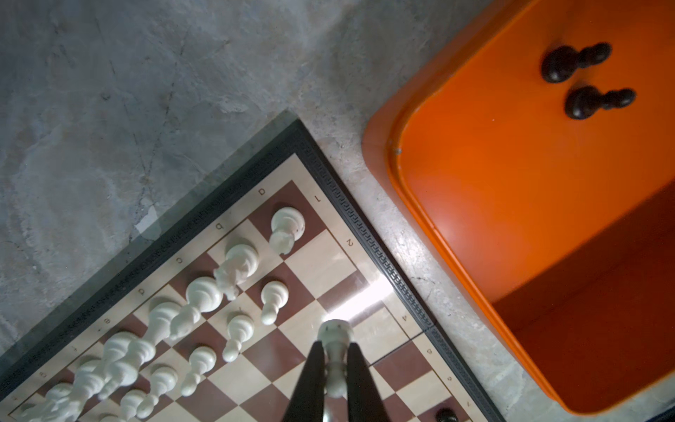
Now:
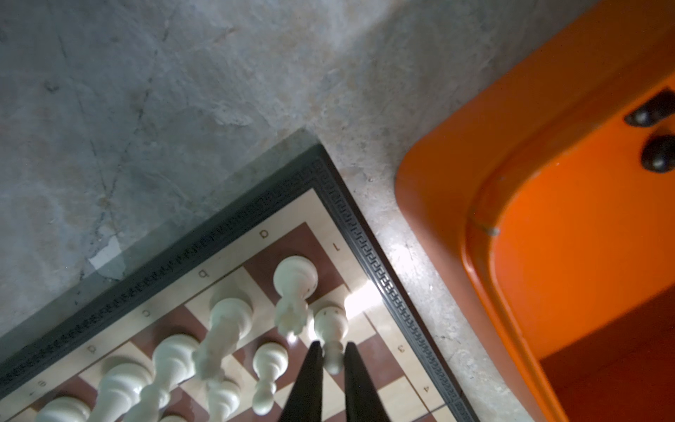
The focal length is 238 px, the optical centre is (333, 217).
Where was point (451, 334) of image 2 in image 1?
[426, 275]
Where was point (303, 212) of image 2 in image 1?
[290, 172]
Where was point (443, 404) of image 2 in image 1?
[421, 332]
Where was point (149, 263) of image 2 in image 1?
[180, 221]
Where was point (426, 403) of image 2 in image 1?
[406, 331]
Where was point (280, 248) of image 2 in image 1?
[274, 202]
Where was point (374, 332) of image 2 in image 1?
[355, 269]
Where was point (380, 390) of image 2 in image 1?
[365, 321]
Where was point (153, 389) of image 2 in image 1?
[188, 306]
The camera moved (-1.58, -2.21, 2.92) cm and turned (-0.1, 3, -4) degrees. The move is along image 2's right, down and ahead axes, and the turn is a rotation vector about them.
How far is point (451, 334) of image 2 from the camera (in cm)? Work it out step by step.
In image 1: (426, 275)
Lens distortion: small
With the camera's turn undone = (426, 275) rotated by (0.1, -3, 4) degrees = (408, 279)
Shift in y = 279 - 334 = -55 px
Pixels from centre = 279 - 217 = 62 px
Depth = (focal length · move down - pixels from centre · move ahead) / shift = (238 · (-2.21) - 62 · 2.92) / (-55) = (-525.98 - 181.04) / (-55) = -707.02 / (-55) = 12.9 cm
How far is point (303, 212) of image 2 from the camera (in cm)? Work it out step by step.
In image 1: (290, 172)
Lens distortion: small
With the camera's turn undone = (290, 172) rotated by (0.1, -3, 4) degrees = (280, 168)
Shift in y = 168 - 212 = -44 px
Pixels from centre = 168 - 217 = -49 px
Depth = (focal length · move down - pixels from centre · move ahead) / shift = (238 · (-2.21) - (-49) · 2.92) / (-44) = (-525.98 - (-143.08)) / (-44) = -382.9 / (-44) = 8.7 cm
